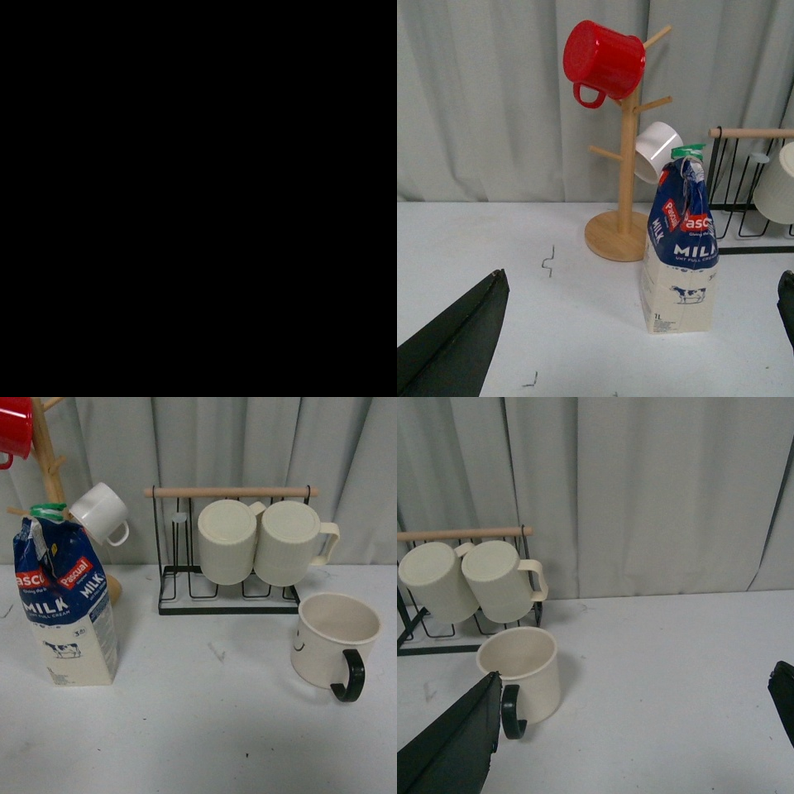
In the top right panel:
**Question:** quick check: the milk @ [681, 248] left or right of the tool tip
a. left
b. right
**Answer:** b

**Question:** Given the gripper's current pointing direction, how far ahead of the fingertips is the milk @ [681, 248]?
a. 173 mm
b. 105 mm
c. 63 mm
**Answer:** a

